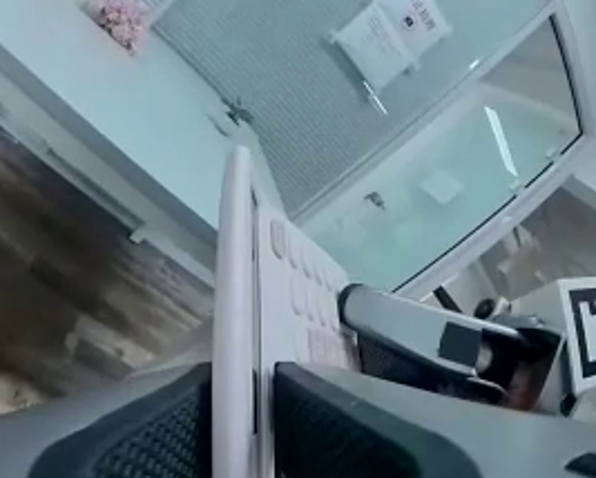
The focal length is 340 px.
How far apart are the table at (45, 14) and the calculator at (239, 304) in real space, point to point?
My estimate is 61.2 centimeters.
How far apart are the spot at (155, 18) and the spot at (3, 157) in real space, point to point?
My estimate is 83.7 centimeters.
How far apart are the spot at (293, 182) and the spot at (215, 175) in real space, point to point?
My estimate is 107.0 centimeters.
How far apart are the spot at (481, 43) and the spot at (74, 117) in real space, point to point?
My estimate is 181.5 centimeters.
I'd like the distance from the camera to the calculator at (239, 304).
I'd estimate 10.2 centimeters.
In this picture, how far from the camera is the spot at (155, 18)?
104.4 centimeters from the camera.
